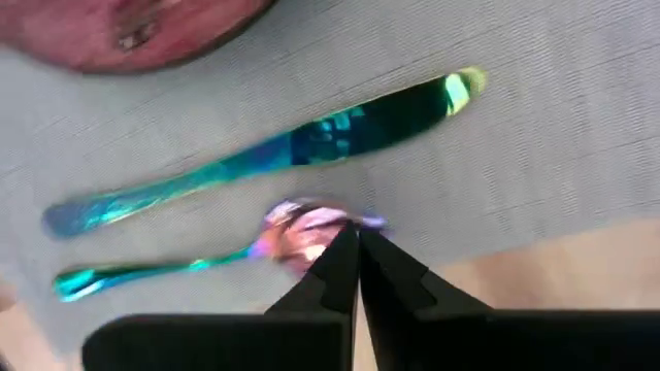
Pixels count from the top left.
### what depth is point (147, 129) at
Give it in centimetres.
16.0 cm

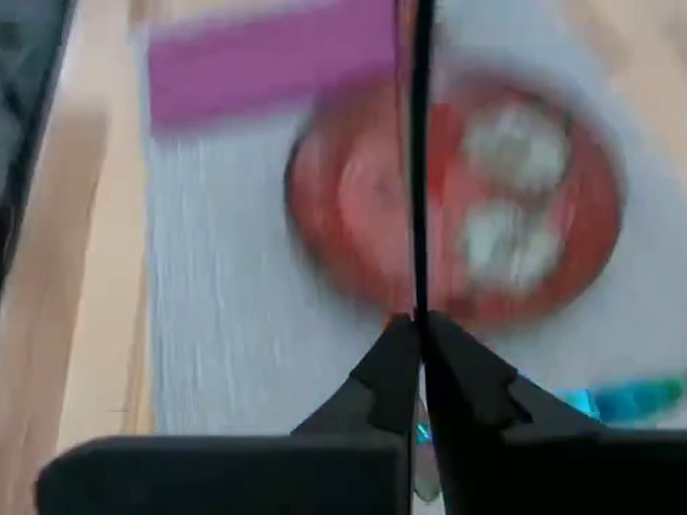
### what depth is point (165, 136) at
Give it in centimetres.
36.4 cm

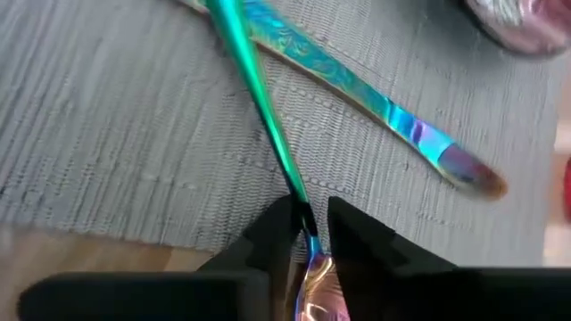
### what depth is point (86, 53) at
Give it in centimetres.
7.5 cm

